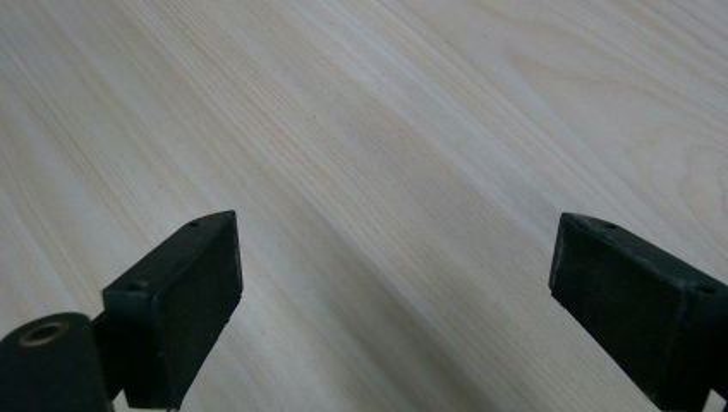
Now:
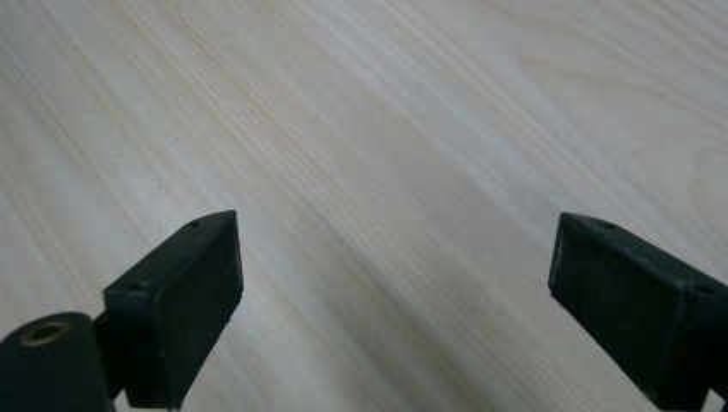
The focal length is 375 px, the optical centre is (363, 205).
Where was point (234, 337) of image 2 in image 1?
[233, 333]
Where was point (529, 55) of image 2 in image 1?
[522, 56]
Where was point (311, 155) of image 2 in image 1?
[309, 154]
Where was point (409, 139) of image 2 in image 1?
[405, 138]
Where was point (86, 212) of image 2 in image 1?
[87, 211]
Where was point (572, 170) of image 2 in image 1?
[565, 167]
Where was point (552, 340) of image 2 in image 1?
[546, 334]
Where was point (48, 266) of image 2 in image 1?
[50, 265]
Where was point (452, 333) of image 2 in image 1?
[448, 328]
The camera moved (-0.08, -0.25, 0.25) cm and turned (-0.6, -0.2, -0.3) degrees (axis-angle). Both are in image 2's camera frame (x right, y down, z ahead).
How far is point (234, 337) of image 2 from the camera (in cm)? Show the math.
Match in image 1: (233, 333)
Lens distortion: small
Without the rotation = (233, 333) rotated by (0.6, 0.2, 0.3) degrees = (234, 328)
Shift in y = 328 - 337 = -9 px, too small to triangulate
Estimated depth: about 13.6 cm
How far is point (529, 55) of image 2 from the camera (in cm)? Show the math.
Match in image 1: (522, 56)
Lens distortion: small
Without the rotation = (522, 56) rotated by (0.6, 0.2, 0.3) degrees = (525, 52)
Shift in x = 525 - 529 = -4 px, too small to triangulate
Estimated depth: about 15.4 cm
